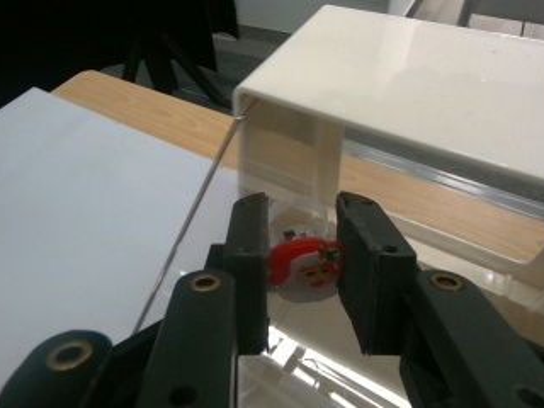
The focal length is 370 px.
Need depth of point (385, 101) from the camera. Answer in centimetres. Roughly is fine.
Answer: 11 centimeters
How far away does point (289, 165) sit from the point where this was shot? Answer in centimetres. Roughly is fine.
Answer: 17 centimeters
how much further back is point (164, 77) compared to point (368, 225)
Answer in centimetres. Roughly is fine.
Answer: 149 centimeters
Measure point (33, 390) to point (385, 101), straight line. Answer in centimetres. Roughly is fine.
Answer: 11 centimeters
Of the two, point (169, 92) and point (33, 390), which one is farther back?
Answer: Point (169, 92)
